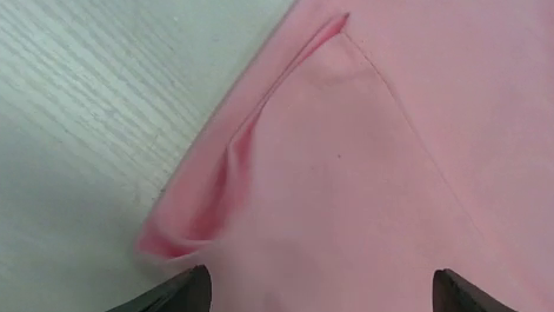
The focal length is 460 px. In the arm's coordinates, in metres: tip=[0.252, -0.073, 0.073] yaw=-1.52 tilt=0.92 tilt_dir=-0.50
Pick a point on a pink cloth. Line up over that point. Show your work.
Pink cloth: pixel (464, 121)
Spot straight below the gripper: (250, 246)
Error right in the picture ≈ 0.126 m
Error up in the picture ≈ 0.058 m
Picture right, in the arm's axes = (cos(yaw), sin(yaw)) = (cos(-1.52), sin(-1.52)) = (0.051, -0.999)
Picture up, in the arm's axes = (-sin(yaw), cos(yaw)) = (0.999, 0.051)
Move = error right × picture right + error up × picture up = 0.126 × (0.051, -0.999) + 0.058 × (0.999, 0.051) = (0.064, -0.123) m
Target = tip + move = (0.252, -0.073) + (0.064, -0.123) = (0.316, -0.196) m
Distance to move = √(0.064² + (-0.123)²) = 0.139 m
Lined up before moving (within 0.02 m)? 0.139 ≥ 0.02, so no
